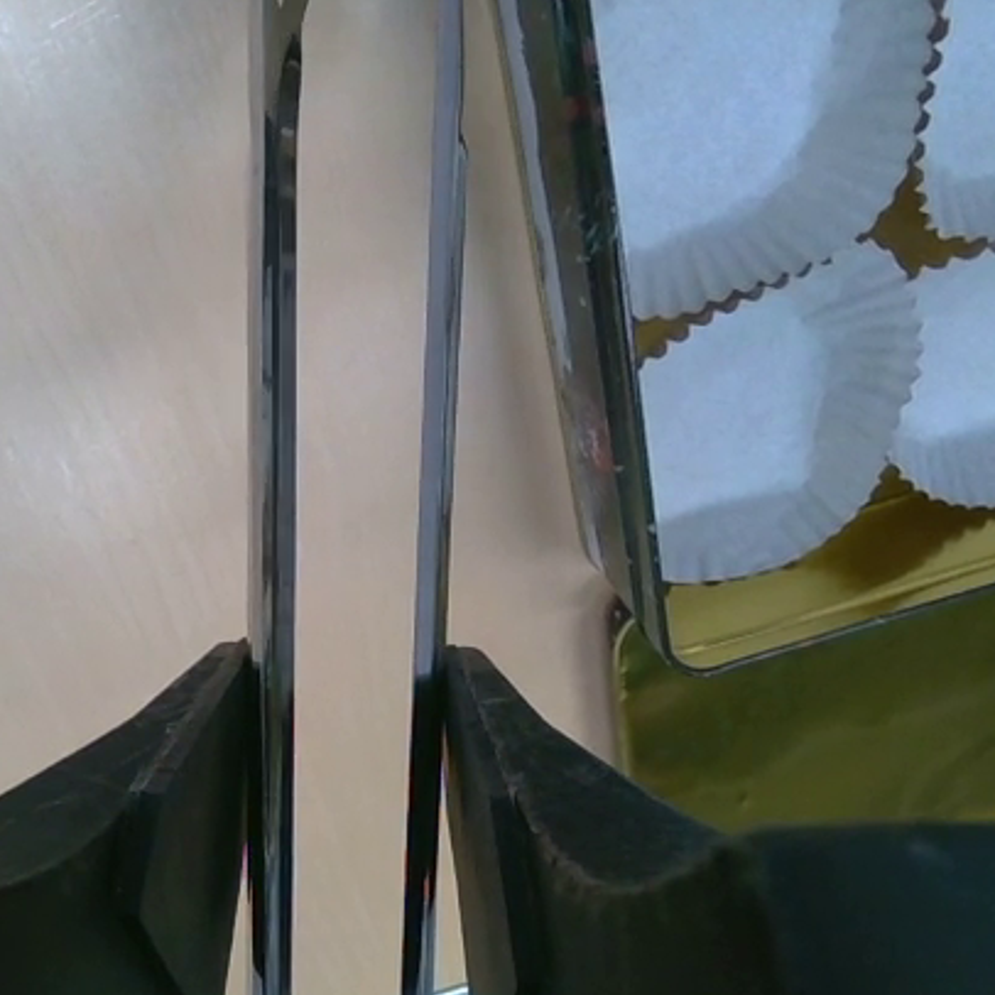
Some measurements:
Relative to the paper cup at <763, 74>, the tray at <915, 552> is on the right in the image.
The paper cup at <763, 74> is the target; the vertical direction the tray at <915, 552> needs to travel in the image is up.
